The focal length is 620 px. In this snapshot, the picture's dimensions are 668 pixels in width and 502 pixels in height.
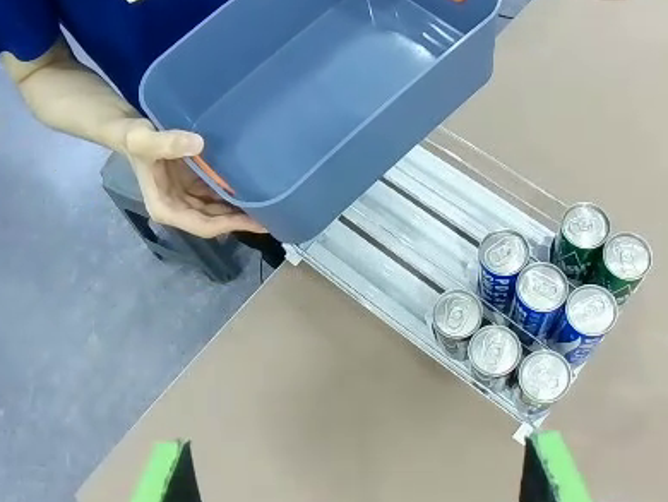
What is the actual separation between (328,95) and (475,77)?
5.63 inches

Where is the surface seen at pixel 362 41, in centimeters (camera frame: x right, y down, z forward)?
(2.7, -20.8, 59.2)

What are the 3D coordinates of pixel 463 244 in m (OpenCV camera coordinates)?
(0.161, -0.009, 0.756)

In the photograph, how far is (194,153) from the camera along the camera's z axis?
46.3 centimetres

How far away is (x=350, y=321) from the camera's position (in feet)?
2.477

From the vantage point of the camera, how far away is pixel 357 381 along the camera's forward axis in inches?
28.53

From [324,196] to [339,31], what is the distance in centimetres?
21.8

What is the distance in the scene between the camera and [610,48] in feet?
2.708

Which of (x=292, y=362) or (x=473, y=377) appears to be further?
(x=292, y=362)

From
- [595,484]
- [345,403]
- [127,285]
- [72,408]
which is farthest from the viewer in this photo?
[127,285]

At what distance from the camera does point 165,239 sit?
176.6cm

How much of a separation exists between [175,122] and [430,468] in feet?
1.516

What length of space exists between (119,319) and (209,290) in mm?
315

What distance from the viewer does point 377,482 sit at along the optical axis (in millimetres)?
675

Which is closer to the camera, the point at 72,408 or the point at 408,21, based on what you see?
the point at 408,21

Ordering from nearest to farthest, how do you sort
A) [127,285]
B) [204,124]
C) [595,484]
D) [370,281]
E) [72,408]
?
[204,124] < [595,484] < [370,281] < [72,408] < [127,285]

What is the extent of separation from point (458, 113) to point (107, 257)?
1.457 m

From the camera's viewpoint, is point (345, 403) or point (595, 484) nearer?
point (595, 484)

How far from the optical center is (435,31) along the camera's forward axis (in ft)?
1.862

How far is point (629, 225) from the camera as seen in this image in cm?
72.2

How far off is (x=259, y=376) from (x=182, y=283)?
1157 mm

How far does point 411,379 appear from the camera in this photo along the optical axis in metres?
0.712

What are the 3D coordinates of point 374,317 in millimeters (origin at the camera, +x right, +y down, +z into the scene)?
(49, 82, 750)
